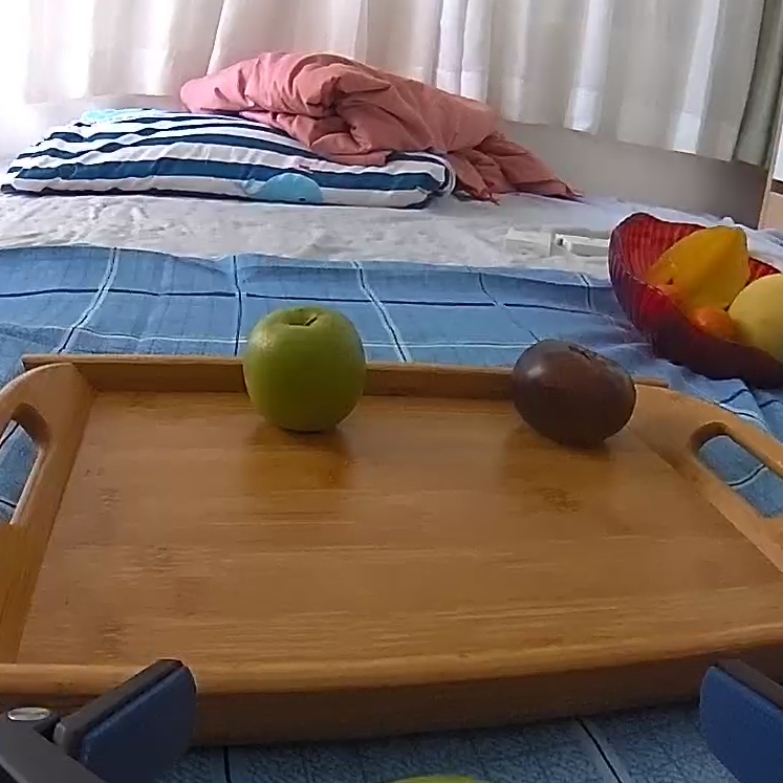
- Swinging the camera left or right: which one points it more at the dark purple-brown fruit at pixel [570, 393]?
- Right.
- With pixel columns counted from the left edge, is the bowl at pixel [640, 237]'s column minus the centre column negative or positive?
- Positive.
